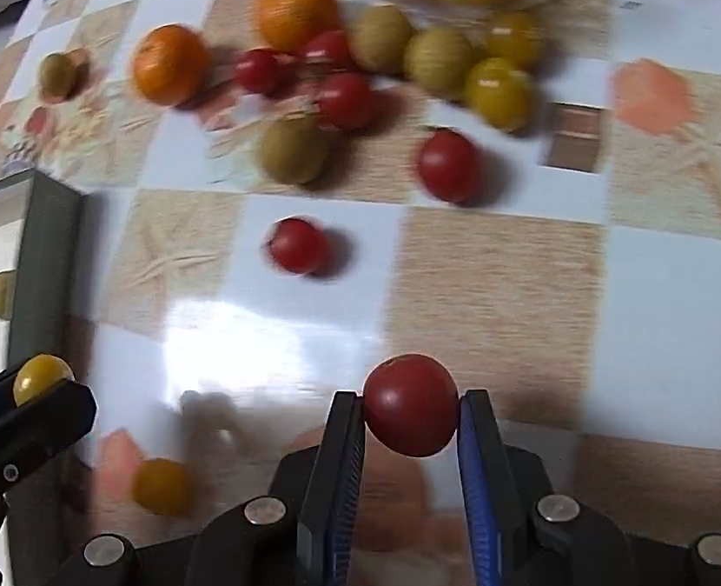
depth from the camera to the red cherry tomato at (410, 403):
115 millimeters
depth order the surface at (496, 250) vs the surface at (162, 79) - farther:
the surface at (162, 79)
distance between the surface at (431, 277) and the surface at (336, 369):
43 millimeters
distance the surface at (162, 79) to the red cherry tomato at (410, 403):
180 millimeters
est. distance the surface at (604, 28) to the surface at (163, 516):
251 millimeters
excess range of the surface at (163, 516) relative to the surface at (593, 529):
116 millimeters
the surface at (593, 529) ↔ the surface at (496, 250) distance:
106 millimeters
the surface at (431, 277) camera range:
170 millimeters
